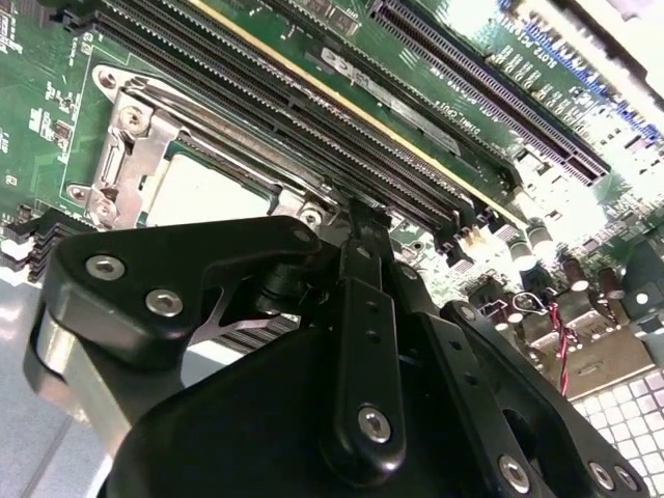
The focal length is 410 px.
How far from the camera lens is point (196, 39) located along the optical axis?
119 millimetres

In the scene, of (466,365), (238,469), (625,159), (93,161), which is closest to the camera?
(238,469)

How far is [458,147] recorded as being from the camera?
12.0cm

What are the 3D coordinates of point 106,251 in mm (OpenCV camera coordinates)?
(-42, 1, 75)

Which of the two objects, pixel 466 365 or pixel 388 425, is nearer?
pixel 388 425

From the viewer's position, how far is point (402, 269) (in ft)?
0.409

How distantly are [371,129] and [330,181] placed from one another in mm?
26

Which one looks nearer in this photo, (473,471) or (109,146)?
(473,471)

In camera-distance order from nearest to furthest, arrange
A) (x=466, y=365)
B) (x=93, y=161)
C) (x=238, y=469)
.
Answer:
(x=238, y=469) < (x=466, y=365) < (x=93, y=161)

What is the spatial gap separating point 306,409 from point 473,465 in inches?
1.11

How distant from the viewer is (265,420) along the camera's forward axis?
65 mm

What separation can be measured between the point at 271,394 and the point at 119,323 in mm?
27

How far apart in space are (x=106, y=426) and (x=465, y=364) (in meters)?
0.068

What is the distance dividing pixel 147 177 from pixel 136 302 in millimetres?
95

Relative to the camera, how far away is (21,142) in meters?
0.152

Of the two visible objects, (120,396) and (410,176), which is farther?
(410,176)

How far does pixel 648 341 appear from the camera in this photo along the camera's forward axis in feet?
0.502

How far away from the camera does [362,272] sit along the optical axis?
109 mm

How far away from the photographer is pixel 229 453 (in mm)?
58

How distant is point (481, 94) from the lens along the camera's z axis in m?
0.114

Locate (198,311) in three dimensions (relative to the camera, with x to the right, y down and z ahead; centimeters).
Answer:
(-2.4, 1.2, 7.4)

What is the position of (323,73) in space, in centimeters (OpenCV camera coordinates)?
(-0.2, -4.2, 9.8)
